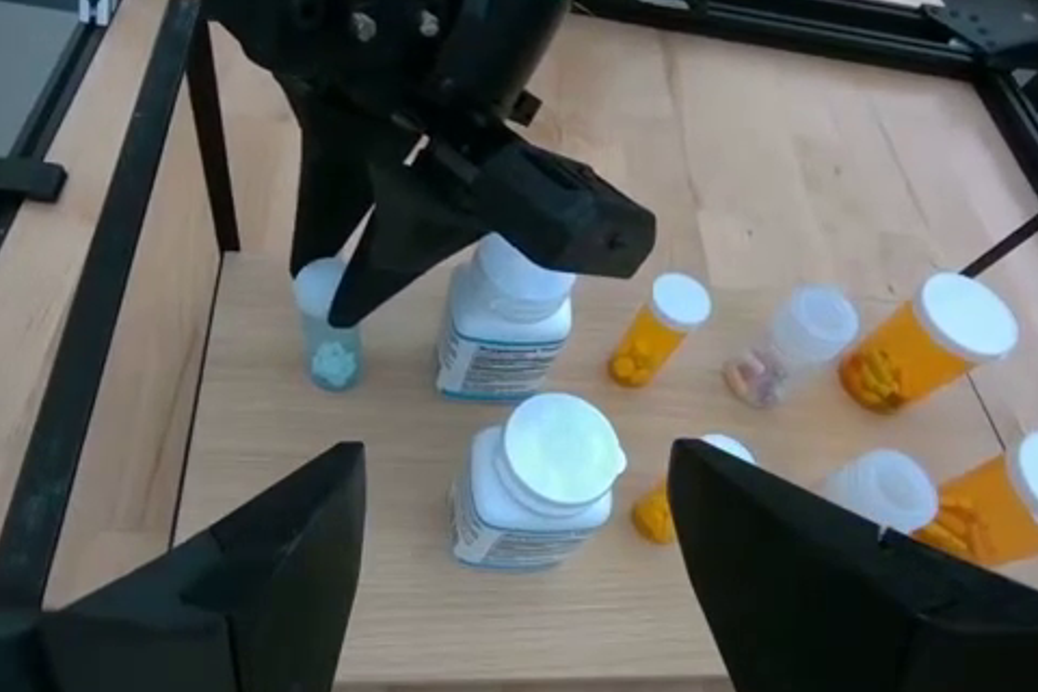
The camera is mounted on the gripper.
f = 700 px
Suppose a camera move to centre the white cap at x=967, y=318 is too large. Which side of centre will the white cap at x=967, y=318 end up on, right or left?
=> Left.
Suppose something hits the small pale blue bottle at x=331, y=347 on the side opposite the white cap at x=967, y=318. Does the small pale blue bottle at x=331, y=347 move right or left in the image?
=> Right.
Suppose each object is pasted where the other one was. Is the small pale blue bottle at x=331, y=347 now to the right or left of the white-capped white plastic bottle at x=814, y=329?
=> Right.
